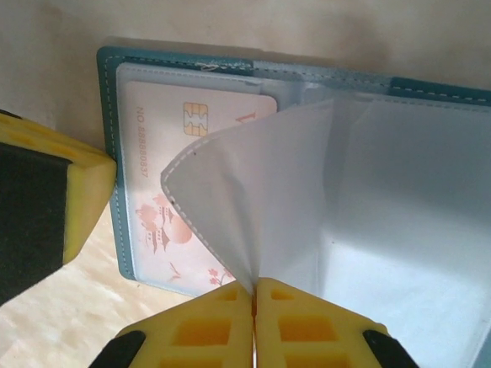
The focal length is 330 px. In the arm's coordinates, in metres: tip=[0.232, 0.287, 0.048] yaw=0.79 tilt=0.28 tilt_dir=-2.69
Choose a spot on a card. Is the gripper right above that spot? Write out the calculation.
Card: pixel (164, 117)
Going straight down, the gripper lands at: (272, 251)
Error right in the image ≈ -0.044 m
Error up in the image ≈ 0.041 m
Image right, in the arm's axes = (cos(yaw), sin(yaw)) = (cos(0.79), sin(0.79)) = (0.704, 0.710)
Image up, in the arm's axes = (-sin(yaw), cos(yaw)) = (-0.710, 0.704)
Move = error right × image right + error up × image up = -0.044 × (0.704, 0.710) + 0.041 × (-0.710, 0.704) = (-0.060, -0.002) m
New position = tip + move = (0.232, 0.287) + (-0.060, -0.002) = (0.172, 0.285) m
Length of the move = √((-0.060)² + (-0.002)²) = 0.060 m
Lined up (within 0.02 m)? 0.060 ≥ 0.02, so no
